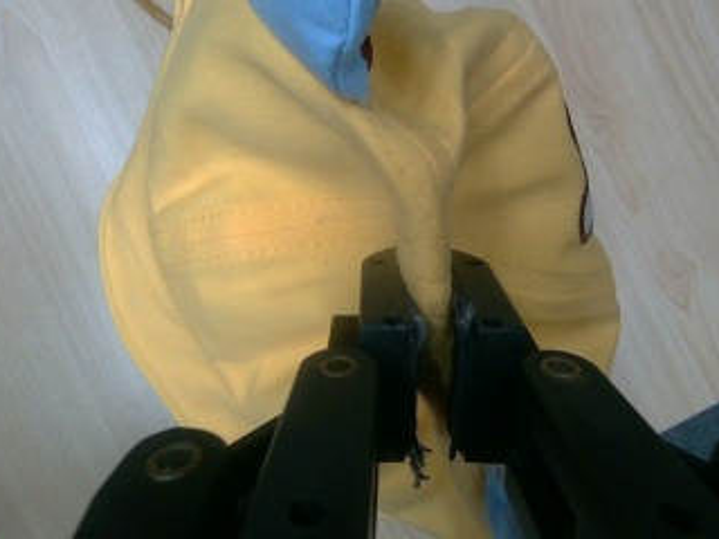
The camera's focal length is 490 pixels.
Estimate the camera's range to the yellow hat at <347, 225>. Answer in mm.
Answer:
around 129 mm
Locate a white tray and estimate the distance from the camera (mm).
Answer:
no white tray visible
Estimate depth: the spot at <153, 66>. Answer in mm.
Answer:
around 271 mm
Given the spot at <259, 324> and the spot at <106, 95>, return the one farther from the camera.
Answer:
the spot at <106, 95>
